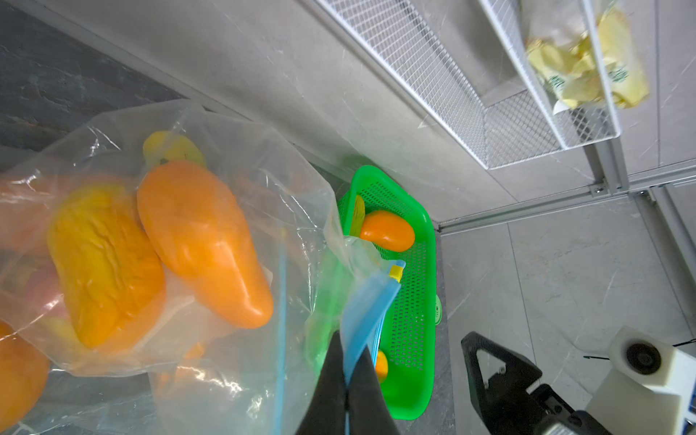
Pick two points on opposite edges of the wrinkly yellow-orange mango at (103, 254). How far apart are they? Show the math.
True size ≈ 9.6 cm
Opposite edges: (83, 187), (131, 345)
Size in pixels = √((131 − 83)² + (345 − 187)²) = 165 px
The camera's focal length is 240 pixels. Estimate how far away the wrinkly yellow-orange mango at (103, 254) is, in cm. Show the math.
Depth = focal length × true size ÷ size in pixels = 240 × 9.6 ÷ 165 = 14.0 cm
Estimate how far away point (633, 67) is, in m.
0.200
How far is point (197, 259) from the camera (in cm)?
15.1
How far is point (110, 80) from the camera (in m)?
0.317
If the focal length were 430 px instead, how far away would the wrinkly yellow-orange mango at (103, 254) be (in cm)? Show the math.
Depth = focal length × true size ÷ size in pixels = 430 × 9.6 ÷ 165 = 25.0 cm
